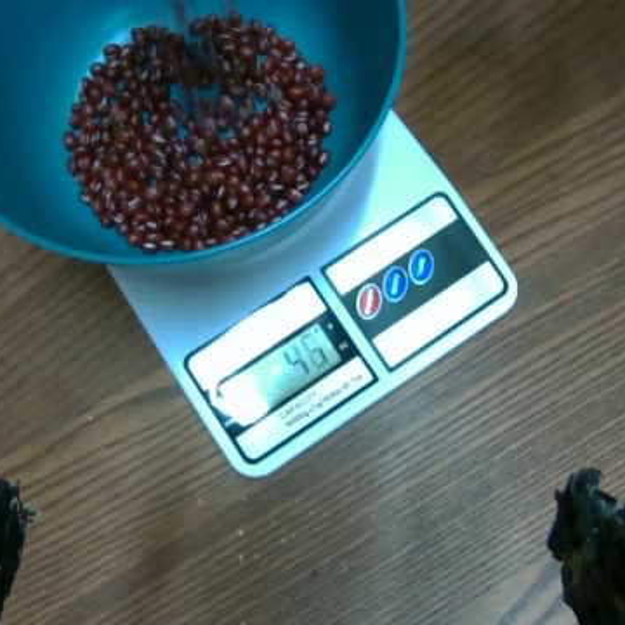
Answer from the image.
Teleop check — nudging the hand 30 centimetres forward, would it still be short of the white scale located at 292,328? No.
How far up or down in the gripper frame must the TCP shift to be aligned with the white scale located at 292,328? Down 4.4 centimetres.
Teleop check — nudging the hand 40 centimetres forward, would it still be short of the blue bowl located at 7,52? No.
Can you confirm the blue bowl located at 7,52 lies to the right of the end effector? No.
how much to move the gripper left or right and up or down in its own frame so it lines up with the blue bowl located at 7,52 Left 11.6 centimetres; up 6.8 centimetres.
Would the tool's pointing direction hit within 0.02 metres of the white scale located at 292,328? No.
